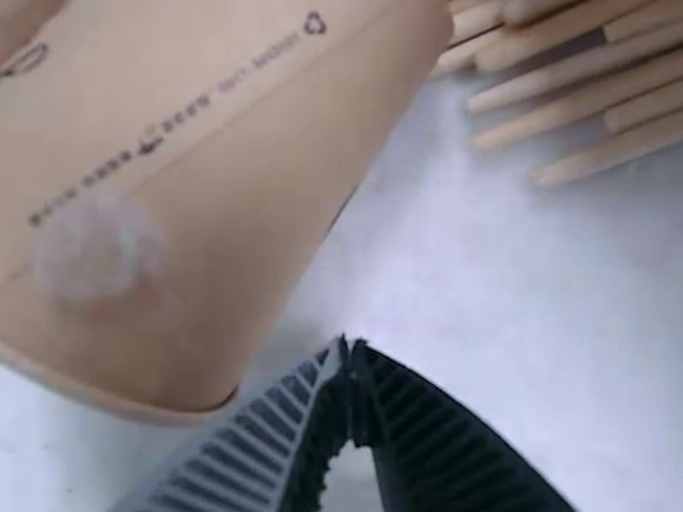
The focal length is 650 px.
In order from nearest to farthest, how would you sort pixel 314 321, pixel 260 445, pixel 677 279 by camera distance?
pixel 260 445 < pixel 677 279 < pixel 314 321

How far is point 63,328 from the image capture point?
10.3 cm

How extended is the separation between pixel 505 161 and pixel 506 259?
21mm

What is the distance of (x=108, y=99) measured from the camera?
0.334 ft

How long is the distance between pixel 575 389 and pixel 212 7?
99 millimetres

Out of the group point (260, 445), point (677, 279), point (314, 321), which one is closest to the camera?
point (260, 445)

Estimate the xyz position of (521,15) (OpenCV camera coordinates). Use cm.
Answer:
(3.8, -5.1, 13.5)

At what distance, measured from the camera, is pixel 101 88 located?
0.335 feet

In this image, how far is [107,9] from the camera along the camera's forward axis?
10.5 cm

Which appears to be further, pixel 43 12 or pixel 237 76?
pixel 43 12

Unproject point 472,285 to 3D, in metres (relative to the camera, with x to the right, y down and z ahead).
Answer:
(0.029, 0.007, 0.141)

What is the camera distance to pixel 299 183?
0.113 m

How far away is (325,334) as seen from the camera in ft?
0.505

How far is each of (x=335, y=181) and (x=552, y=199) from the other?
4.8cm

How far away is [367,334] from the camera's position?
150 millimetres

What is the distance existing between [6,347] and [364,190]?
3.20 inches

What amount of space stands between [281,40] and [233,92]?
0.011 m

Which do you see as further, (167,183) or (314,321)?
(314,321)

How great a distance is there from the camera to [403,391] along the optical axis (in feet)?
0.376

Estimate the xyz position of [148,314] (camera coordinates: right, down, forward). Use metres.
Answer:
(-0.031, 0.009, 0.108)

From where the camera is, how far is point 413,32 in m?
0.115

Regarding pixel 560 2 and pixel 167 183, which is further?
pixel 560 2

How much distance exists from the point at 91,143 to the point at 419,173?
7.3 centimetres
